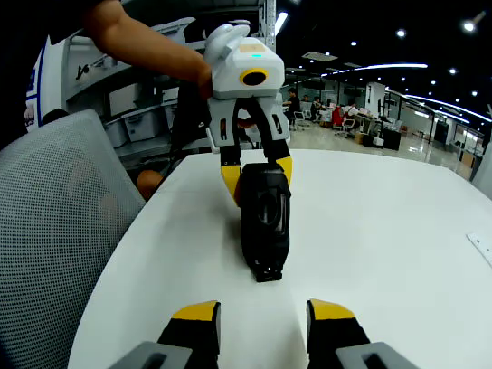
Q: how long is the tape measure at (266, 223)
Use a full sentence.
A: Based on the photo, the length of the tape measure at (266, 223) is estimated at 105 mm.
Q: Is the breadth of the tape measure at (266, 223) smaller than 63 mm?
A: yes
Q: What's the depth of the tape measure at (266, 223) in this frame? Use a full sentence.
A: Seen from the camera, the tape measure at (266, 223) lies at a depth of 163 mm.
